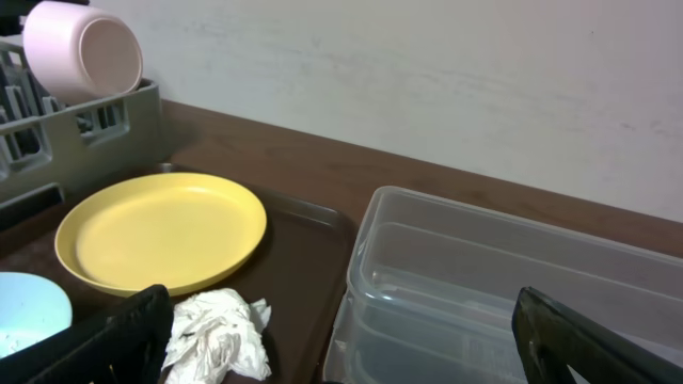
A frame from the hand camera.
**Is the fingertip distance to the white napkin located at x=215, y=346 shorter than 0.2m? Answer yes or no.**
Yes

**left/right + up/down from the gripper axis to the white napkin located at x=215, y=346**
0.082m left, 0.116m down

